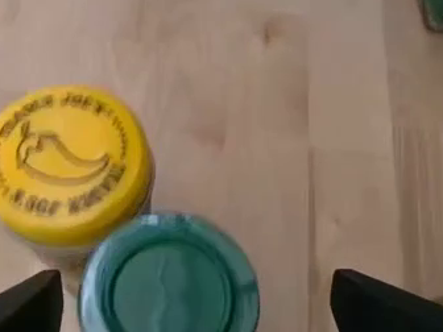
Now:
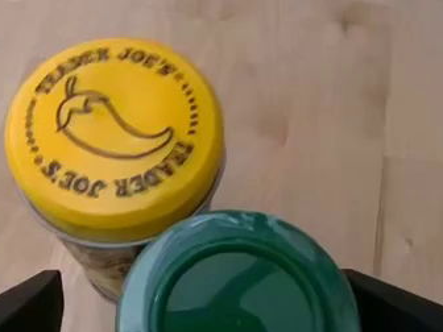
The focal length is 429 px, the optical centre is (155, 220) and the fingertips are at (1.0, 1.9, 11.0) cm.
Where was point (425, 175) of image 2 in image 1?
[345, 163]
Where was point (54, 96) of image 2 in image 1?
[14, 138]
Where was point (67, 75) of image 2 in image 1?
[22, 120]
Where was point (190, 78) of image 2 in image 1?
[119, 112]
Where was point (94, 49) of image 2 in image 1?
[41, 97]
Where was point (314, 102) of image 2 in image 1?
[245, 107]
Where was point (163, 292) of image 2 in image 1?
[111, 282]
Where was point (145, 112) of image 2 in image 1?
[86, 144]
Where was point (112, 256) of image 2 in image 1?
[74, 258]
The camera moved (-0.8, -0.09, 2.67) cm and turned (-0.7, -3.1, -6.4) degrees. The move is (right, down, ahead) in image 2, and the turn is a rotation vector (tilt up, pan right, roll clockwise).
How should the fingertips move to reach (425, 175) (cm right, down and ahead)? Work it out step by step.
Match in image 1: (345, 163)
Lens distortion: small
Without the rotation = (345, 163) rotated by (0.7, 3.1, 6.4) degrees = (379, 180)
Shift in x = 379 - 425 = -46 px
Pixels from centre = 379 - 155 = 224 px
Depth = (focal length × move right - pixels from centre × move ahead) / shift = (429 × (-0.8) - 224 × 2.67) / (-46) = (-343.2 - 598.08) / (-46) = -941.28 / (-46) = 20.5 cm
Right of the camera ≈ 13.1 cm
Down from the camera ≈ -2.2 cm
Offset = (right, down, depth) - fingertips = (13.1, -2.2, 20.5) - (1.0, 1.9, 11.0) = (12.1, -4.1, 9.5) cm
Between the fingers? no
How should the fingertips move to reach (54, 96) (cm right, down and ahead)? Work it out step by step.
Match in image 1: (14, 138)
Lens distortion: small
Without the rotation = (14, 138) rotated by (0.7, 3.1, 6.4) degrees = (49, 120)
Shift in y = 120 - 96 = 24 px
Pixels from centre = 120 - 220 = -100 px
Depth = (focal length × move down - pixels from centre × move ahead) / shift = (429 × (-0.09) - (-100) × 2.67) / 24 = (-38.61 - (-267)) / 24 = 228.39 / 24 = 9.5 cm
Right of the camera = (x - centre x) × depth / focal length = (54 - 155) × 9.5 / 429 = -2.2 cm
Down from the camera = (y - centre y) × depth / focal length = (96 - 220) × 9.5 / 429 = -2.7 cm
Offset = (right, down, depth) - fingertips = (-2.2, -2.7, 9.5) - (1.0, 1.9, 11.0) = (-3.2, -4.6, -1.5) cm
Between the fingers? no
